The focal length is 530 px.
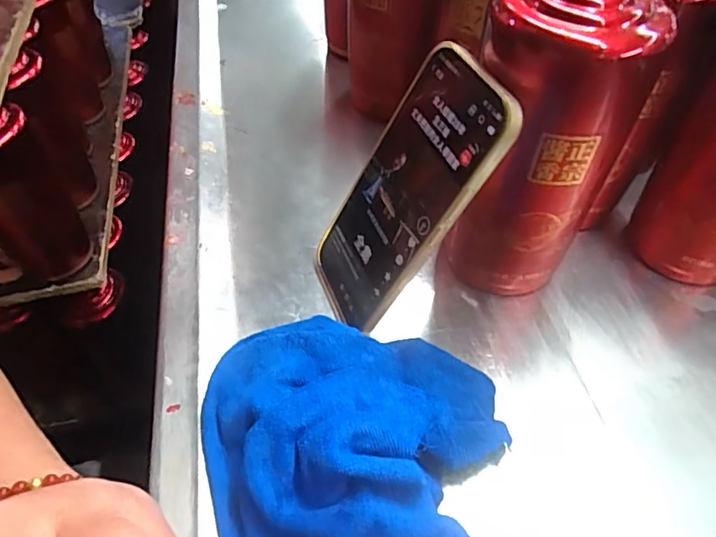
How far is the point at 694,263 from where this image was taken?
33.6 cm

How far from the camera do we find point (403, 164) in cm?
29.1

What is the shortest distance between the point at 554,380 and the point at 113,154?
0.617 meters

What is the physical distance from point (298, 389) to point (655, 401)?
199 millimetres

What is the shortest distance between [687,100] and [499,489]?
0.811ft

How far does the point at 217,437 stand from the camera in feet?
0.893

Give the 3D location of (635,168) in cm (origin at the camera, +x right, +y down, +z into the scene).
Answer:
(18.0, -6.5, 34.7)

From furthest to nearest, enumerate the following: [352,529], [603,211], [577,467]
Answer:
[603,211] → [577,467] → [352,529]

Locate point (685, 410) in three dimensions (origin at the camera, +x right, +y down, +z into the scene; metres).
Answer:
(0.179, 0.078, 0.293)

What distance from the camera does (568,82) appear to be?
23.5 cm

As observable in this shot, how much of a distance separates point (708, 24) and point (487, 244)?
6.22 inches

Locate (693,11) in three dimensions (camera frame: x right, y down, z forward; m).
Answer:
(0.169, -0.130, 0.270)

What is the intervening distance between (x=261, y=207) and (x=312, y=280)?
0.278ft

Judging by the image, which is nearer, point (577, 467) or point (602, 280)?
point (577, 467)

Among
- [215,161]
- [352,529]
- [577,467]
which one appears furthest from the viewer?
[215,161]

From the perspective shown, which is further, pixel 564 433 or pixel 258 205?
pixel 258 205

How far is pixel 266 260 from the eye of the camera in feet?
1.199

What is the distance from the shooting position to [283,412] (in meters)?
0.247

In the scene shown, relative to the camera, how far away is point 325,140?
45.4cm

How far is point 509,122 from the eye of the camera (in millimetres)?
234

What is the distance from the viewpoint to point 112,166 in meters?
0.686

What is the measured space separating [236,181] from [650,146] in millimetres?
292

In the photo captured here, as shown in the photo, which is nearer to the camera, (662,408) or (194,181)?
(662,408)
